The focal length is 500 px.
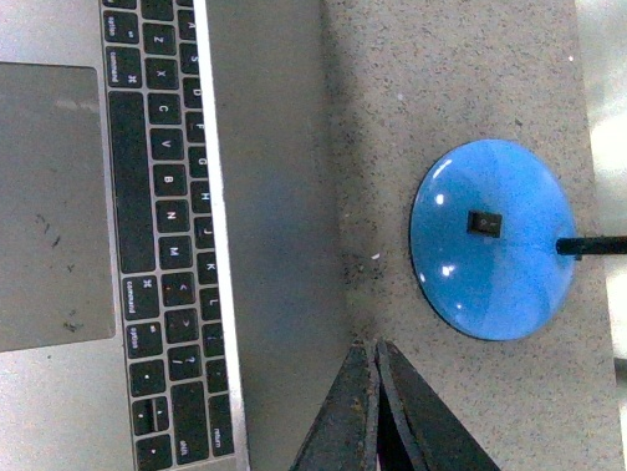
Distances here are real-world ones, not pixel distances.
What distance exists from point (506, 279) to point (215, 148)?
0.887 feet

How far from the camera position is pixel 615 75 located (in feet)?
1.368

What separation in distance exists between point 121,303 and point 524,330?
0.859ft

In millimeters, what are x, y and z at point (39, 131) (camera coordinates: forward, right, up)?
(243, -134, 51)

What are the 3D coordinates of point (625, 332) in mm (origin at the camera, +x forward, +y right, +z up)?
(383, 246, -76)

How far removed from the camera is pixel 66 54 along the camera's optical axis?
9.88 inches

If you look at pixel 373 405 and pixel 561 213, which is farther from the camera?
pixel 561 213

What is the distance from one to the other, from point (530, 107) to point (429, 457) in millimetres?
369

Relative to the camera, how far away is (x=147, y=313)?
0.830 ft

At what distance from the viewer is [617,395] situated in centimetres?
38.9

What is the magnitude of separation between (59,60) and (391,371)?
243 millimetres

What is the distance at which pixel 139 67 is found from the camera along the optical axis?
0.864ft

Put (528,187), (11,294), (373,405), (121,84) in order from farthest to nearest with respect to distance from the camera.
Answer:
1. (528,187)
2. (121,84)
3. (11,294)
4. (373,405)

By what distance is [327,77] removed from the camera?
1.017 ft

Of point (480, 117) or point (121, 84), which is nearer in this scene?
point (121, 84)

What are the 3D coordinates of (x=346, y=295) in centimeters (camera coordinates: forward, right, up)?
(29.5, 2.0, -3.6)

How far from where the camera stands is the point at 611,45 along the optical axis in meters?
0.416

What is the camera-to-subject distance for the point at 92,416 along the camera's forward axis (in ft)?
0.785

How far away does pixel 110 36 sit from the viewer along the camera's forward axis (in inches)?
10.21

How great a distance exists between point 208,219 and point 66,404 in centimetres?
11.3

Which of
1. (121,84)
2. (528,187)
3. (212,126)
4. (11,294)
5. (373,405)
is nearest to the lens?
(373,405)

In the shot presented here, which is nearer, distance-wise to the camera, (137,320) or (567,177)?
(137,320)

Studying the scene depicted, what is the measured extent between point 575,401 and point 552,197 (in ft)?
0.516
